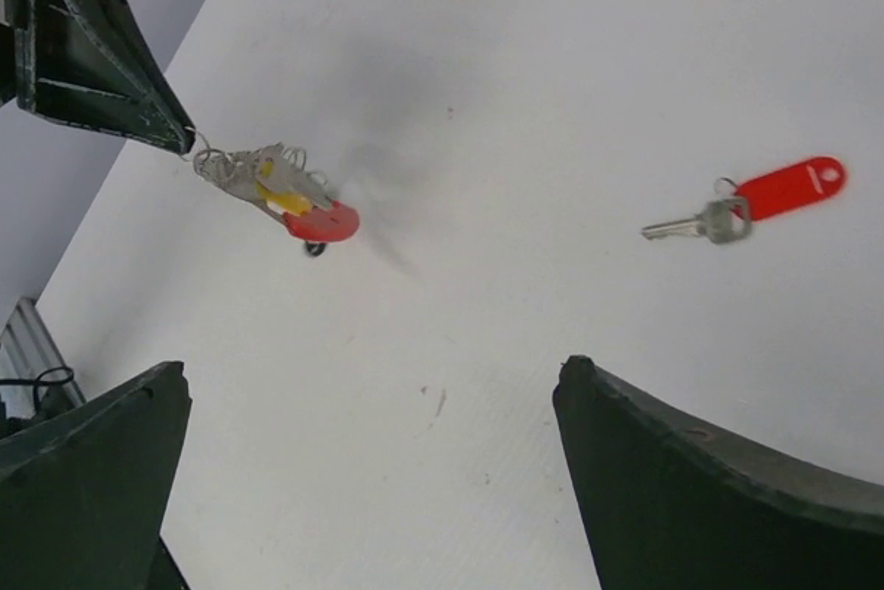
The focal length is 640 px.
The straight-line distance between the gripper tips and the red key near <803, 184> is twenty-seven centimetres.
